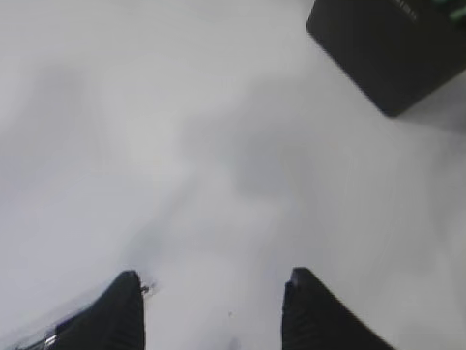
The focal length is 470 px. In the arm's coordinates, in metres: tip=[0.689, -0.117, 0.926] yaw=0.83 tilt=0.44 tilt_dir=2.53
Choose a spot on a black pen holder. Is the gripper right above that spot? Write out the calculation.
Black pen holder: at (374, 22)
Where the gripper would land: (222, 232)
Error right in the picture ≈ 0.068 m
Error up in the picture ≈ 0.096 m
Picture right, in the arm's axes = (cos(yaw), sin(yaw)) = (cos(0.83), sin(0.83)) = (0.675, 0.738)
Picture up, in the arm's axes = (-sin(yaw), cos(yaw)) = (-0.738, 0.675)
Move = error right × picture right + error up × picture up = 0.068 × (0.675, 0.738) + 0.096 × (-0.738, 0.675) = (-0.025, 0.115) m
New position = tip + move = (0.689, -0.117) + (-0.025, 0.115) = (0.664, -0.002) m
Length of the move = √((-0.025)² + 0.115²) = 0.118 m
Lined up (within 0.02 m)? 0.118 ≥ 0.02, so no
